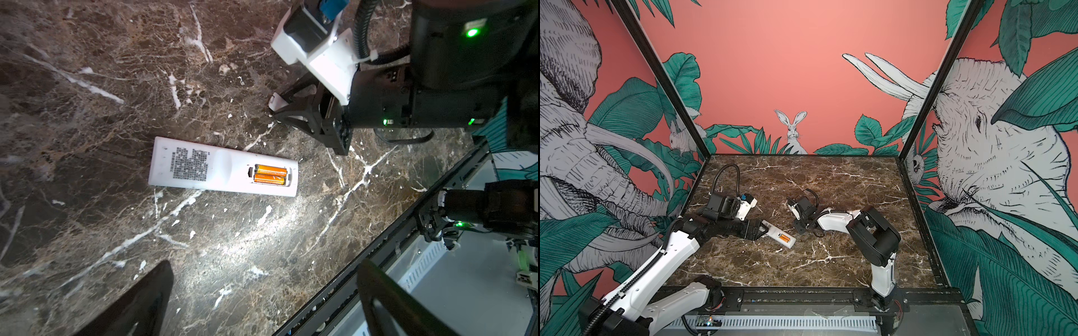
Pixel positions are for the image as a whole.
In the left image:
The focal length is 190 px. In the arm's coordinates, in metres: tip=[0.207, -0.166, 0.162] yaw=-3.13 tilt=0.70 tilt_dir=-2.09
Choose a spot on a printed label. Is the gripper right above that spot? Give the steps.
Printed label: at (189, 162)
Where the gripper would land: (212, 222)
Error right in the image ~ -0.030 m
Error up in the image ~ 0.064 m
Image right, in the arm's axes = (cos(yaw), sin(yaw)) = (cos(-3.13), sin(-3.13)) = (-1.000, -0.012)
Image up, in the arm's axes = (-sin(yaw), cos(yaw)) = (0.012, -1.000)
Move = error right * image right + error up * image up = -0.030 * (-1.000, -0.012) + 0.064 * (0.012, -1.000) = (0.031, -0.064) m
New position = tip + move = (0.207, -0.166) + (0.031, -0.064) = (0.238, -0.230) m
Length of the move = sqrt(0.031**2 + (-0.064)**2) = 0.071 m
Lined up (within 0.02 m)? 0.071 >= 0.02, so no
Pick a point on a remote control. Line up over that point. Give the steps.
Remote control: at (221, 166)
Where the gripper would land: (212, 222)
Error right in the image ~ 0.006 m
Error up in the image ~ 0.063 m
Image right, in the arm's axes = (cos(yaw), sin(yaw)) = (cos(-3.13), sin(-3.13)) = (-1.000, -0.012)
Image up, in the arm's axes = (-sin(yaw), cos(yaw)) = (0.012, -1.000)
Move = error right * image right + error up * image up = 0.006 * (-1.000, -0.012) + 0.063 * (0.012, -1.000) = (-0.005, -0.063) m
New position = tip + move = (0.207, -0.166) + (-0.005, -0.063) = (0.202, -0.229) m
Length of the move = sqrt((-0.005)**2 + (-0.063)**2) = 0.063 m
Lined up already (within 0.02 m)? 0.063 >= 0.02, so no
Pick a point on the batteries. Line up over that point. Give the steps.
Batteries: at (270, 172)
Where the gripper would land: (212, 222)
Error right in the image ~ 0.069 m
Error up in the image ~ 0.057 m
Image right, in the arm's axes = (cos(yaw), sin(yaw)) = (cos(-3.13), sin(-3.13)) = (-1.000, -0.012)
Image up, in the arm's axes = (-sin(yaw), cos(yaw)) = (0.012, -1.000)
Move = error right * image right + error up * image up = 0.069 * (-1.000, -0.012) + 0.057 * (0.012, -1.000) = (-0.068, -0.058) m
New position = tip + move = (0.207, -0.166) + (-0.068, -0.058) = (0.139, -0.224) m
Length of the move = sqrt((-0.068)**2 + (-0.058)**2) = 0.089 m
Lined up already (within 0.02 m)? 0.089 >= 0.02, so no
